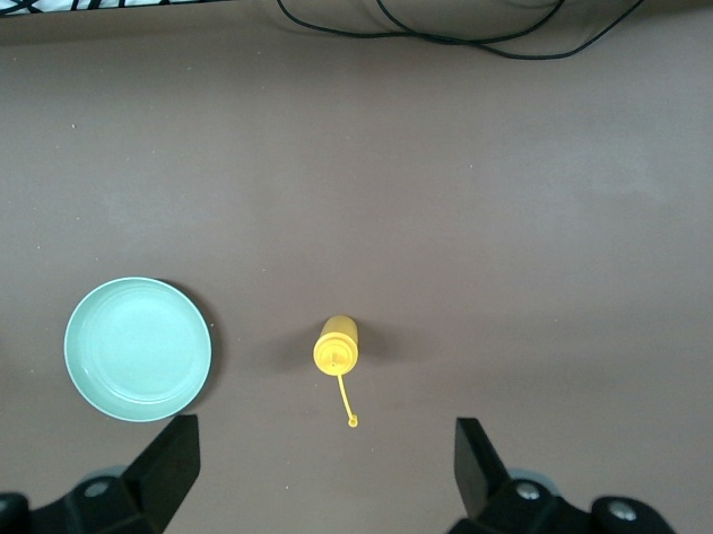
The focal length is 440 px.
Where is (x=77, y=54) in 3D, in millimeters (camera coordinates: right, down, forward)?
(-380, -289, 593)

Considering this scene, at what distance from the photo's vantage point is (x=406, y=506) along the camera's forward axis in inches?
24.50

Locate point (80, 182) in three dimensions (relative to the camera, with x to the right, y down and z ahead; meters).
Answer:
(-0.381, -0.117, 0.602)

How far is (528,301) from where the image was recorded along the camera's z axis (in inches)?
23.81

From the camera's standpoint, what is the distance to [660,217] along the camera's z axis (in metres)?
0.60

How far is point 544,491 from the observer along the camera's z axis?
4.08 inches

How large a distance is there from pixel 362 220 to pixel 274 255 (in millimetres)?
131

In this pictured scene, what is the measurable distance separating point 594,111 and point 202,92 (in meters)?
0.54

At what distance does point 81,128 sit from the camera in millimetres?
598

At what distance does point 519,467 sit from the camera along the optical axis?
0.62 meters

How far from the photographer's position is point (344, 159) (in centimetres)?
59.8

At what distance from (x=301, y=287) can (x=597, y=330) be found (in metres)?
0.42

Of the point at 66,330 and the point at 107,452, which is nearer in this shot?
the point at 66,330

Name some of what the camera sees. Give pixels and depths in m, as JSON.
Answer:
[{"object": "green plate", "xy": [139, 348], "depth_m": 0.606}, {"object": "squeeze bottle", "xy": [337, 346], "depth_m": 0.459}]

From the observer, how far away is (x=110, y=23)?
591 mm

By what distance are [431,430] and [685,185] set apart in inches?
19.33
